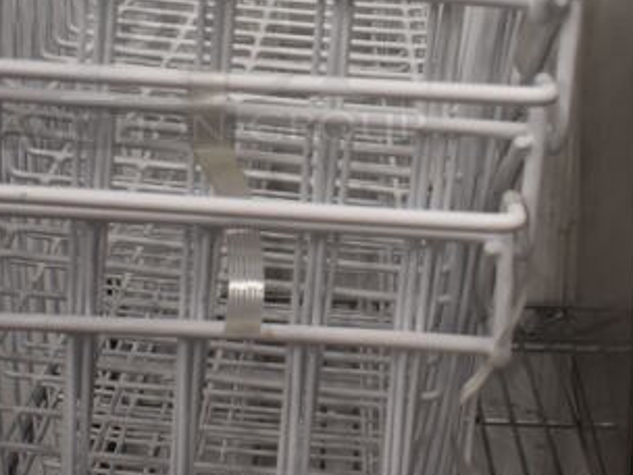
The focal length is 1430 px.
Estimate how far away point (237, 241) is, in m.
0.53
